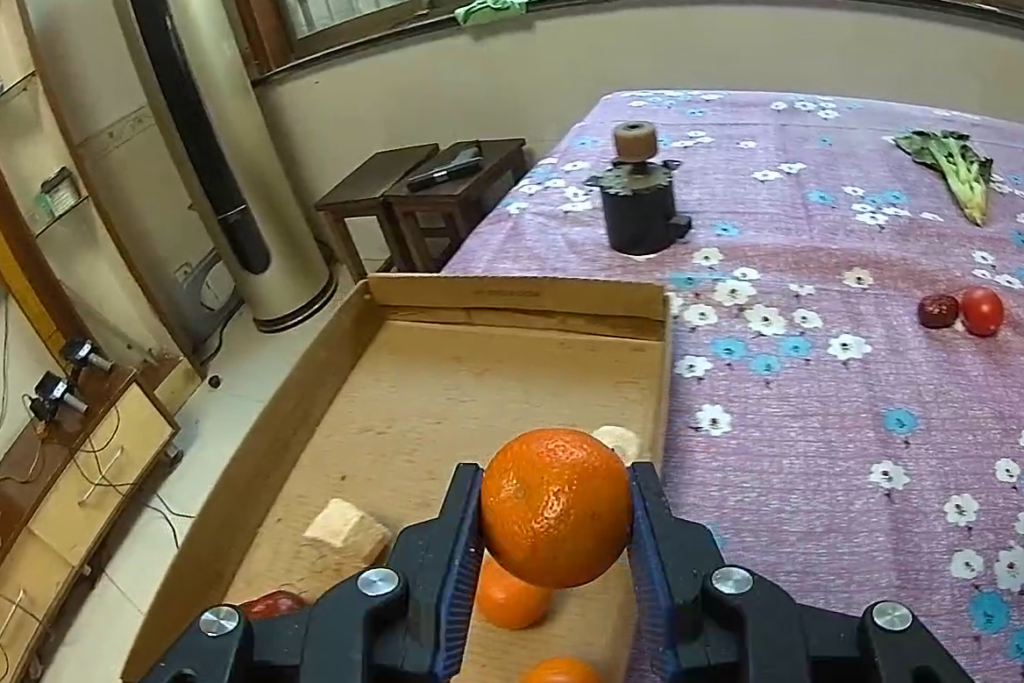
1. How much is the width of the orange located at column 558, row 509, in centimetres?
3.0
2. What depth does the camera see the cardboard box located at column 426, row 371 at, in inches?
12.8
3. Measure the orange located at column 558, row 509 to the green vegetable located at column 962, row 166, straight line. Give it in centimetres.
51.5
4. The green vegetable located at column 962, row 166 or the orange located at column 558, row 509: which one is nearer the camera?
orange
